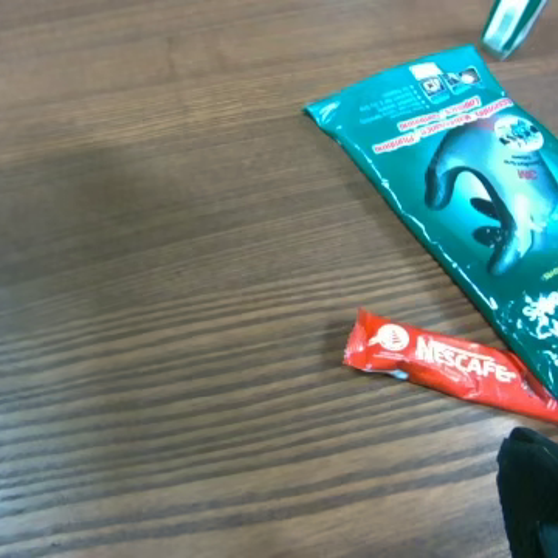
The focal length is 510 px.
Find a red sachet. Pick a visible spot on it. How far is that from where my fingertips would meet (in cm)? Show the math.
Where the fingertips would meet: at (238, 458), depth: about 9.5 cm
Red sachet: at (478, 372), depth: about 24.4 cm
Forward = object depth - fingertip depth = 24.4 - 9.5 = 14.9 cm
Right of the fingertips: about 11.5 cm
Down from the fingertips: about 1.1 cm
Total distance = sqrt(forward^2 + right^2 + down^2) = sqrt(14.9^2 + 11.5^2 + 1.1^2) = 18.9 cm
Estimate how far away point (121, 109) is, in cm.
33.8
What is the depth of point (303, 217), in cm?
29.7
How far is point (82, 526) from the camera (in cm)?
21.5
